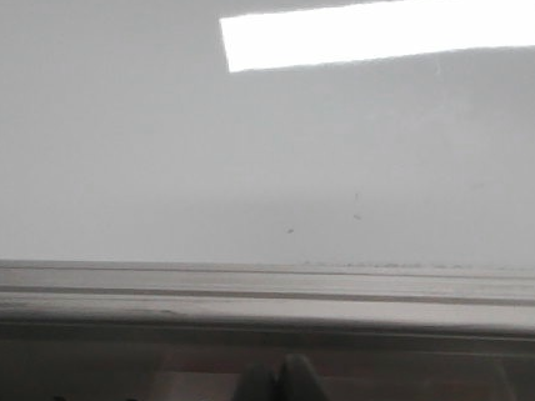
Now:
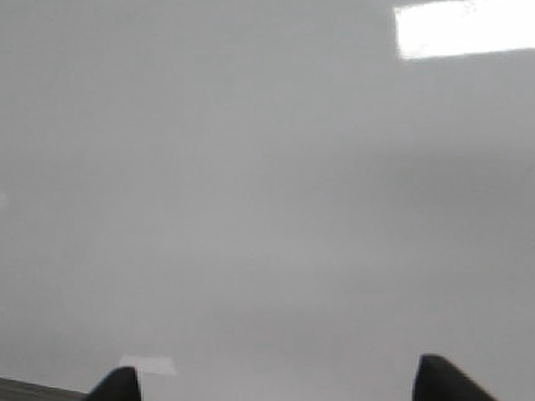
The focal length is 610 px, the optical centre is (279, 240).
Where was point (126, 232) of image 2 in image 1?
out of view
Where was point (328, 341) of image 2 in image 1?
[53, 150]
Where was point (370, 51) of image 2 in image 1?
out of view
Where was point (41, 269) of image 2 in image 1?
out of view
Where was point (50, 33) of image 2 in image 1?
out of view
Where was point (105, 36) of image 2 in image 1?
out of view
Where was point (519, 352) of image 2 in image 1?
[282, 140]
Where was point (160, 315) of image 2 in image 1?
out of view
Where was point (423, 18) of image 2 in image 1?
out of view
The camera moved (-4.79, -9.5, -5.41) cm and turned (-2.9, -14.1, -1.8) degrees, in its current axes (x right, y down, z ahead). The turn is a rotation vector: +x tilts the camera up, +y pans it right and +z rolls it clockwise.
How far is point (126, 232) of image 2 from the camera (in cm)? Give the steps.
Match in image 1: out of view, so can't triangulate
Depth ≈ 32.9 cm
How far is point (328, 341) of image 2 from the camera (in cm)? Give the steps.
Match in image 1: (53, 150)
Lens distortion: small
Corrected for the turn = (53, 150) rotated by (2.9, 14.1, 1.8) degrees = (214, 120)
Disparity in y = 120 - 341 = -221 px
Pixels from centre = 120 - 240 = -120 px
Depth = (focal length × move down - pixels from centre × move ahead) / disparity = (610 × (-9.5) - (-120) × (-5.41)) / (-221) = (-5795 - 649.2) / (-221) = -6444.2 / (-221) = 29.2 cm
